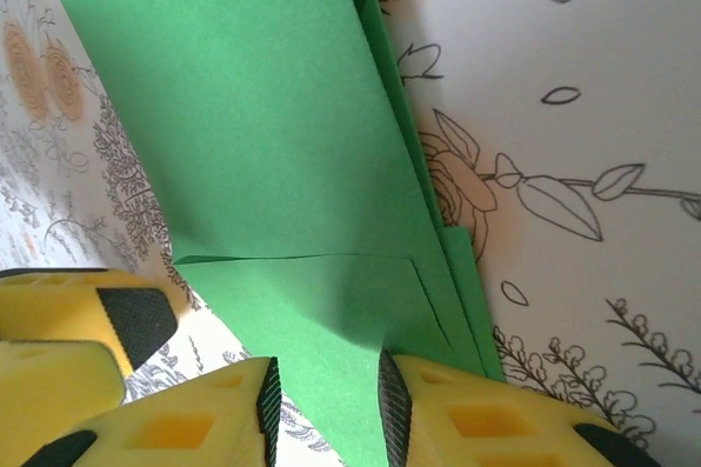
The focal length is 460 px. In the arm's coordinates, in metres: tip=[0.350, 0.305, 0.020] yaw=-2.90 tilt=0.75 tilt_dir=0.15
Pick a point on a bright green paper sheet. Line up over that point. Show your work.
Bright green paper sheet: pixel (219, 27)
Where the gripper would land: (355, 358)
Error right in the picture: about -0.028 m
Error up in the picture: about 0.067 m
Picture right, in the arm's axes = (cos(yaw), sin(yaw)) = (cos(-2.90), sin(-2.90)) = (-0.971, -0.239)
Picture up, in the arm's axes = (-sin(yaw), cos(yaw)) = (0.239, -0.971)
Move = error right * picture right + error up * picture up = -0.028 * (-0.971, -0.239) + 0.067 * (0.239, -0.971) = (0.043, -0.058) m
New position = tip + move = (0.350, 0.305) + (0.043, -0.058) = (0.393, 0.247) m
Distance to move = sqrt(0.043^2 + (-0.058)^2) = 0.072 m
Lined up to begin with (within 0.02 m)? 0.072 >= 0.02, so no
